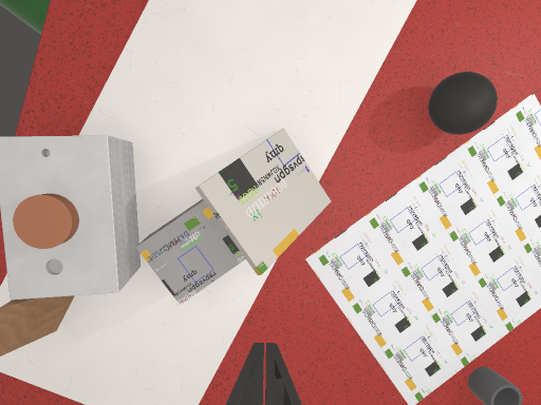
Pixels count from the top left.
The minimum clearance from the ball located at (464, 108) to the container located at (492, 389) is 26 cm.
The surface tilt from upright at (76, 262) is 90°.
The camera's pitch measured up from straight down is 10°.
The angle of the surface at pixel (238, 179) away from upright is 55°.
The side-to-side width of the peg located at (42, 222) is 4 cm.
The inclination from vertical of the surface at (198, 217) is 90°.
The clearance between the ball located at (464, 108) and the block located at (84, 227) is 28 cm.
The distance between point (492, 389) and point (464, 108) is 29 cm.
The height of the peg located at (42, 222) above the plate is 1 cm.
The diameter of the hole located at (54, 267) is 1 cm.
